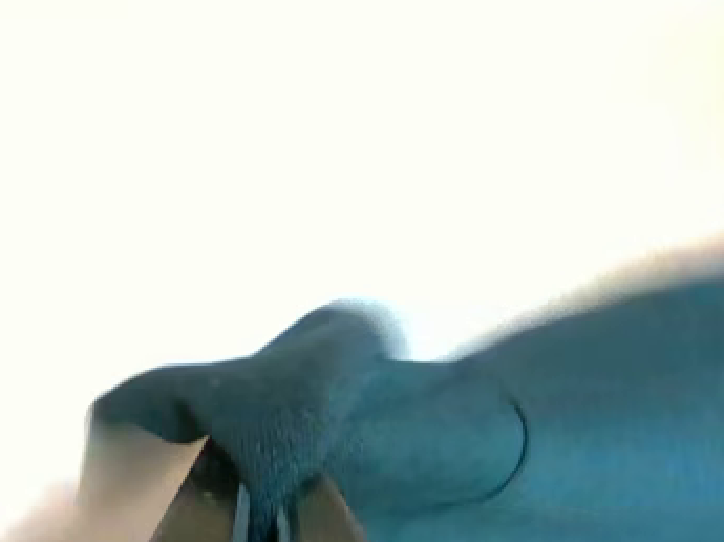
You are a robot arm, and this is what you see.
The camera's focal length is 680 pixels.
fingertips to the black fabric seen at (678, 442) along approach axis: 6.6 in
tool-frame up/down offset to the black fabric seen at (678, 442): 6.5 in down
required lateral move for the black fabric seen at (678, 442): right
